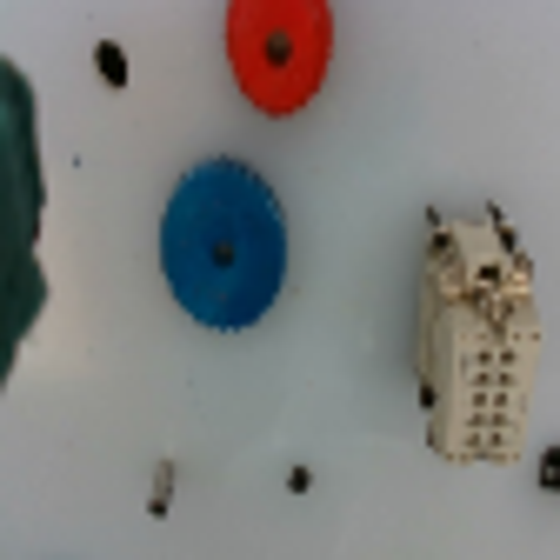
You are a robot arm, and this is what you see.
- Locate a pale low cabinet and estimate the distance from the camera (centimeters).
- pale low cabinet not visible
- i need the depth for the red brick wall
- no red brick wall in this image
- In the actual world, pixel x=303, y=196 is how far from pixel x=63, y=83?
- about 18 centimeters
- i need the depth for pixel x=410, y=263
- about 33 centimeters
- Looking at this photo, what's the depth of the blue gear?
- about 33 centimeters
